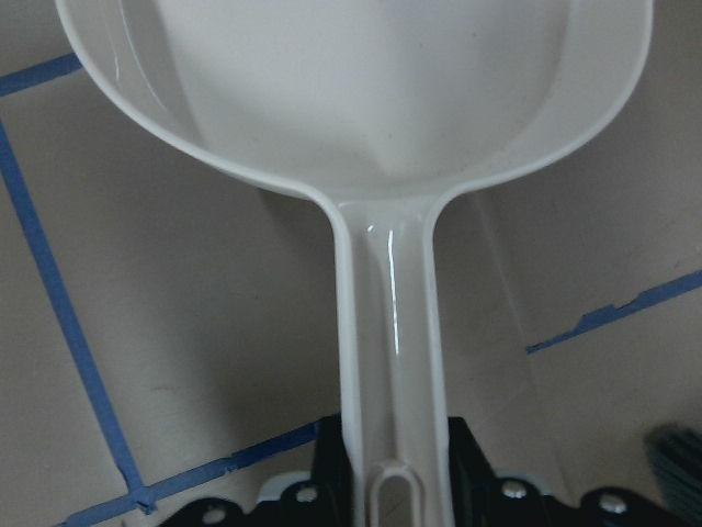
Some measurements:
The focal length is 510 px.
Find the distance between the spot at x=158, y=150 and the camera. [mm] about 281mm
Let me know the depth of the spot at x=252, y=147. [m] about 0.212m
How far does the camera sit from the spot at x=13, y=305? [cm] about 27.9cm
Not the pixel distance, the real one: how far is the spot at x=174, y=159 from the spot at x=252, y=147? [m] about 0.091m
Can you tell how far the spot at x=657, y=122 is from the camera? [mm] about 302mm
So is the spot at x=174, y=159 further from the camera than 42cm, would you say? no
